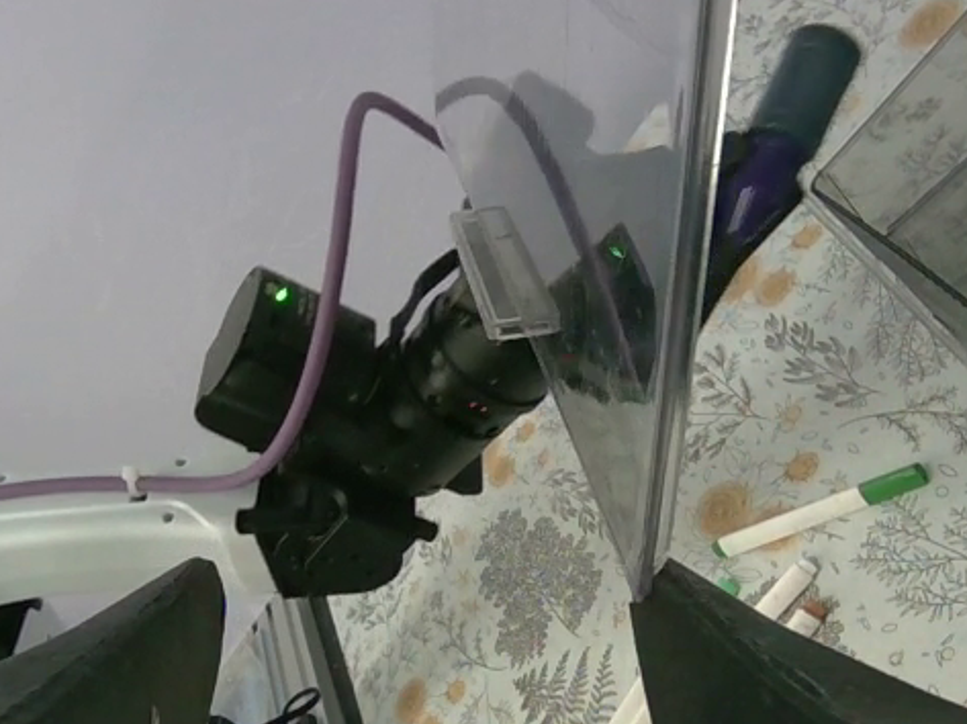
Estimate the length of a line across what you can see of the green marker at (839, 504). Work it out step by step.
Actual size ≈ 12.1 cm
Edge pixels: (714, 551), (927, 472)
Apparent size = √((927 − 714)² + (551 − 472)²) = 227 px
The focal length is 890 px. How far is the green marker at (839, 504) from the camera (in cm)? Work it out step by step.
Distance = focal length × actual size / apparent size = 890 × 12.1 / 227 = 47.4 cm
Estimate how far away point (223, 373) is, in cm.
33.8
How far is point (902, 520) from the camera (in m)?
0.44
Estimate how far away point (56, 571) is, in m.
0.42
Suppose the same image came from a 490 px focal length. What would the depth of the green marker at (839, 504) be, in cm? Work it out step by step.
Distance = focal length × actual size / apparent size = 490 × 12.1 / 227 = 26.1 cm
